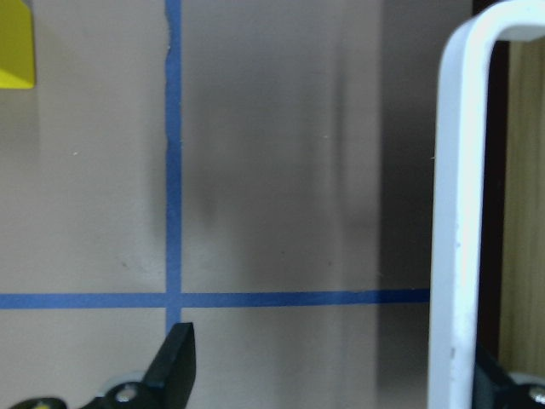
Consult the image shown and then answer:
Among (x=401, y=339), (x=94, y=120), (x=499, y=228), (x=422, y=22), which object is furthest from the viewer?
(x=401, y=339)

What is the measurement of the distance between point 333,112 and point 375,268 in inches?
4.56

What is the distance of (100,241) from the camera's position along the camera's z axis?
260mm

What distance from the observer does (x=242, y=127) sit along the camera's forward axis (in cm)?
26.5

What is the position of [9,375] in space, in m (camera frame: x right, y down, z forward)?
(-0.177, 0.113, 0.260)

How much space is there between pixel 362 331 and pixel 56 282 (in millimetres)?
212

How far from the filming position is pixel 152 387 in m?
0.104

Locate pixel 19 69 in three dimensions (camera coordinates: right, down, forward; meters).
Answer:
(-0.148, -0.076, 0.225)

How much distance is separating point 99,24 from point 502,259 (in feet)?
0.849

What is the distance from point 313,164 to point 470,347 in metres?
0.175

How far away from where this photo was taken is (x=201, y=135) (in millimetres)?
262

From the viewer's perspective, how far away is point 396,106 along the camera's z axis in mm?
279

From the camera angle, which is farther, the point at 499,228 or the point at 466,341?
the point at 499,228

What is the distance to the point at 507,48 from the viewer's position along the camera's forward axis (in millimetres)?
158

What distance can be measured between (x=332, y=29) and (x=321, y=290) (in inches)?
7.10

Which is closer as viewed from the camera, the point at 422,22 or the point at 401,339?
the point at 422,22

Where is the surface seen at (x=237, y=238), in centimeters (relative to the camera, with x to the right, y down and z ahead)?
(-2.9, 2.3, 27.2)

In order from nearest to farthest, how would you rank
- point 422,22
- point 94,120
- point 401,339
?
point 94,120, point 422,22, point 401,339

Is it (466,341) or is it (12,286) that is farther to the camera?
(12,286)

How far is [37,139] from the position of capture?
0.815 ft

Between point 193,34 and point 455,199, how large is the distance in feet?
0.666

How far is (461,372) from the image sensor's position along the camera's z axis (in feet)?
0.384

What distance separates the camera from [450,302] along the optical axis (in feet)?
0.397
